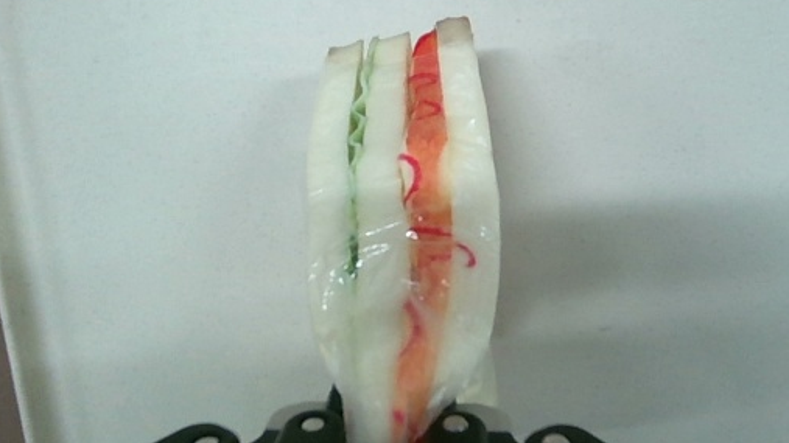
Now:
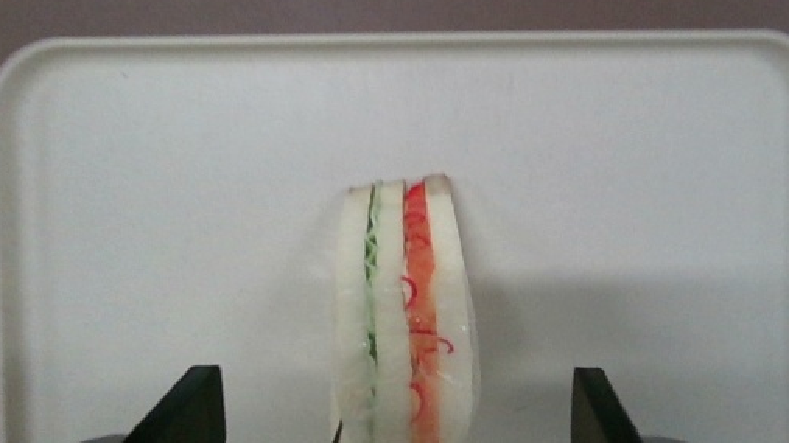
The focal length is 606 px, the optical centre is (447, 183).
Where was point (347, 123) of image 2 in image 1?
[370, 0]
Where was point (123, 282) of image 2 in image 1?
[131, 214]
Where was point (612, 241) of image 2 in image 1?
[706, 118]
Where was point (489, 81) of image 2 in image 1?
out of view
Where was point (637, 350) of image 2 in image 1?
[743, 248]
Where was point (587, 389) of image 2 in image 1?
on the gripper
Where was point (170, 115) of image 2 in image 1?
[158, 12]
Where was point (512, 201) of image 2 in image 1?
[579, 79]
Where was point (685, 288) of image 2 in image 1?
out of view
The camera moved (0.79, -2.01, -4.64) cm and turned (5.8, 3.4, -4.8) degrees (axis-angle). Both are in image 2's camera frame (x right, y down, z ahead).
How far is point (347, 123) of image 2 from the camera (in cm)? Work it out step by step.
In image 1: (370, 0)
Lens distortion: small
Without the rotation = (370, 0) rotated by (-5.8, -3.4, 4.8) degrees = (348, 57)
Disparity in y = 57 - 123 = -66 px
Pixels from centre = 57 - 183 = -126 px
Depth = (focal length · move down - pixels from centre · move ahead) / disparity = (606 · (-2.01) - (-126) · (-4.64)) / (-66) = (-1218.06 - 584.64) / (-66) = -1802.7 / (-66) = 27.3 cm
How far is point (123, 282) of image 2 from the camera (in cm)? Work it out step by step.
In image 1: (131, 214)
Lens distortion: small
Without the rotation = (131, 214) rotated by (-5.8, -3.4, 4.8) degrees = (77, 249)
Disparity in x = 77 - 123 = -46 px
Pixels from centre = 77 - 447 = -370 px
Depth = (focal length · move right - pixels from centre · move ahead) / disparity = (606 · 0.79 - (-370) · (-4.64)) / (-46) = (478.74 - 1716.8) / (-46) = -1238.06 / (-46) = 26.9 cm
